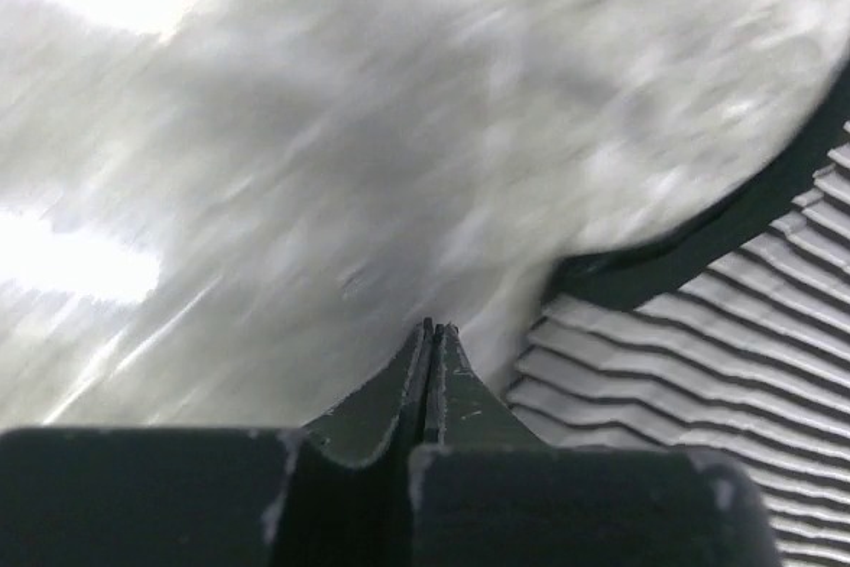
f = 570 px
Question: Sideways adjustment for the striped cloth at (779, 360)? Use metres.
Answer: Should be 0.121 metres to the right.

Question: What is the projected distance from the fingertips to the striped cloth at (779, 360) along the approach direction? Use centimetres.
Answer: About 2.3 centimetres along the axis.

